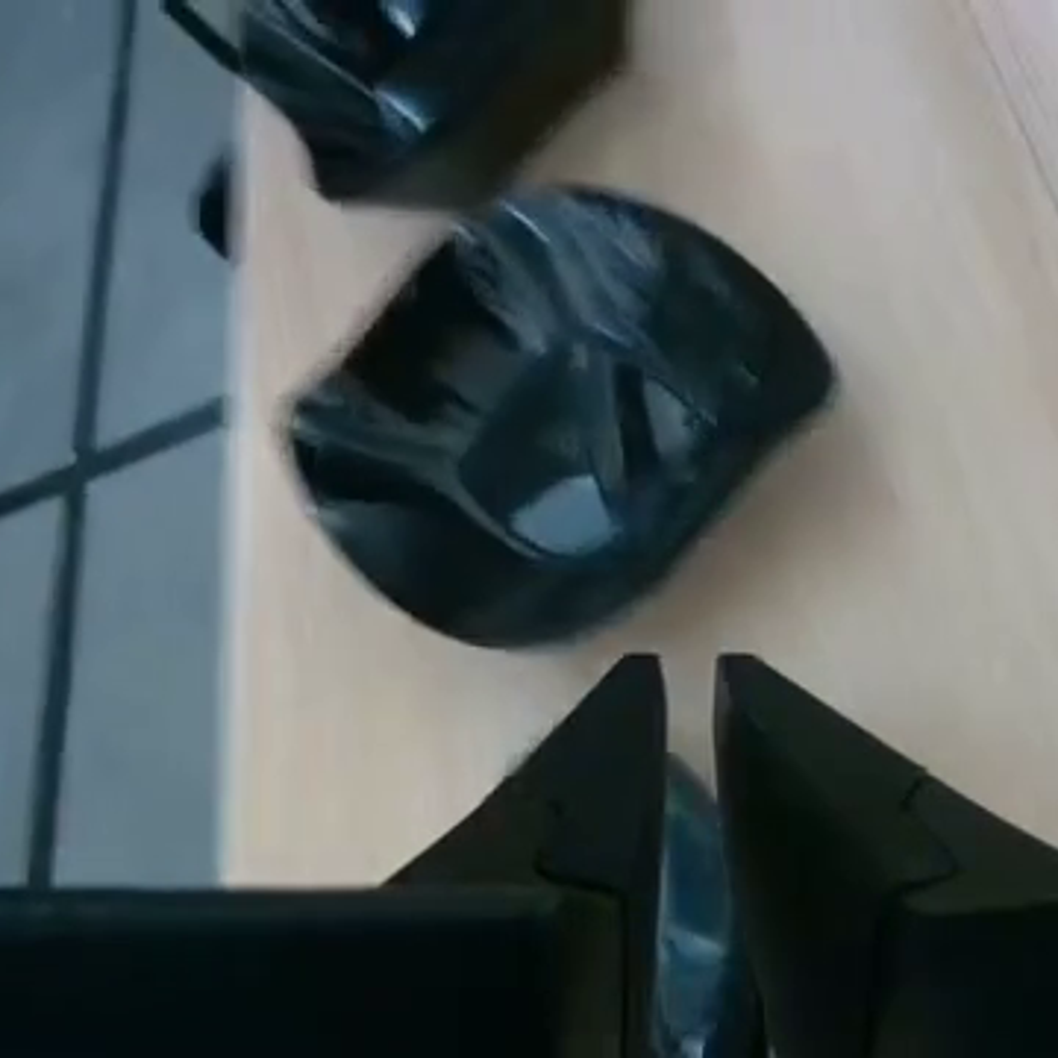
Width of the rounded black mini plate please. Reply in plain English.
I'd estimate 8.7cm.
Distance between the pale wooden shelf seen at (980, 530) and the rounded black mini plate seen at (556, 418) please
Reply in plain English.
They're about 7.6cm apart.
